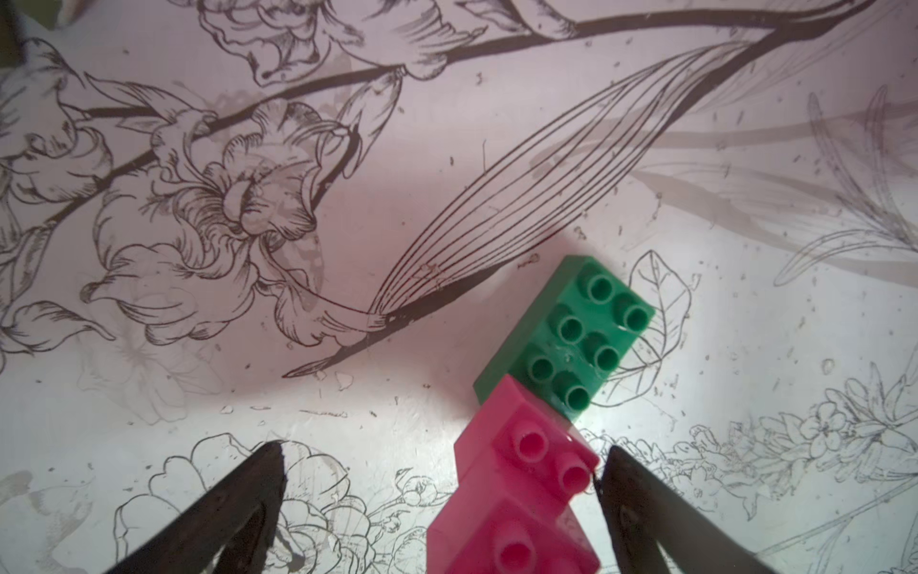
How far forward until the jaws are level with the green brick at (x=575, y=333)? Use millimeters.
It's 29 millimeters.

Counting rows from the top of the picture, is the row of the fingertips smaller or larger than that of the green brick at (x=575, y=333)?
The row number is larger for the fingertips.

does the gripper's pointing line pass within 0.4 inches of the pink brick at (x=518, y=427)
No

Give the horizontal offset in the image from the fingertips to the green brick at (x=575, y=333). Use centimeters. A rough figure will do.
For the green brick at (x=575, y=333): 4 centimeters right.

